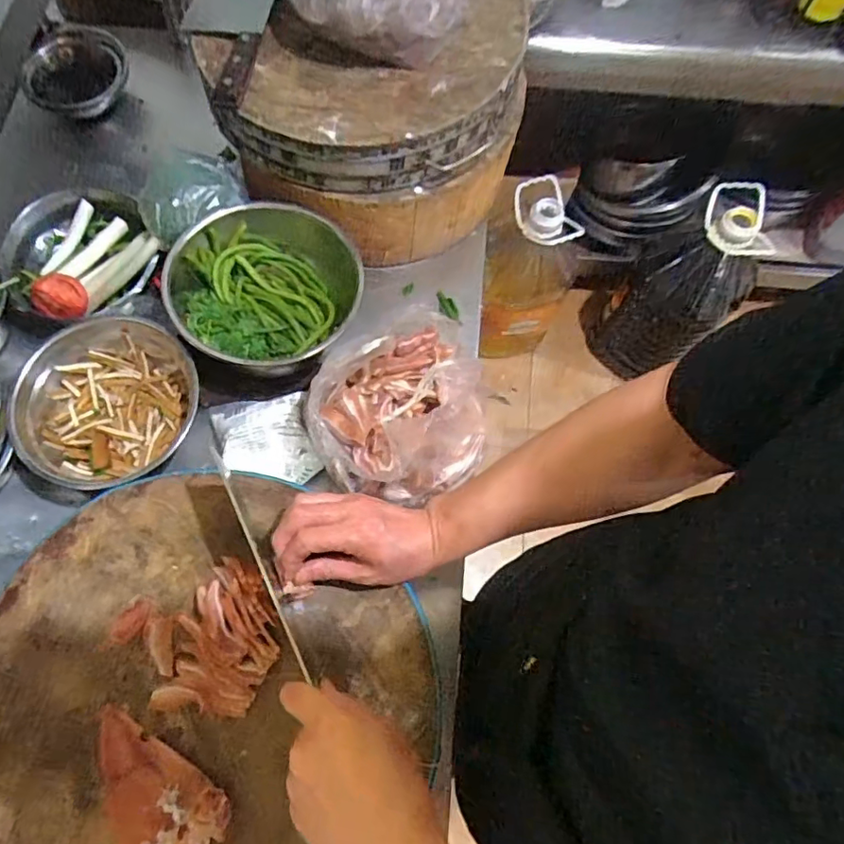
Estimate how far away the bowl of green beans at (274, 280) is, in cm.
70.5
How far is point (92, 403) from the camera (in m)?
0.628
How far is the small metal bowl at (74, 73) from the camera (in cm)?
86.9
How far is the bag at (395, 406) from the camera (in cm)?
64.6
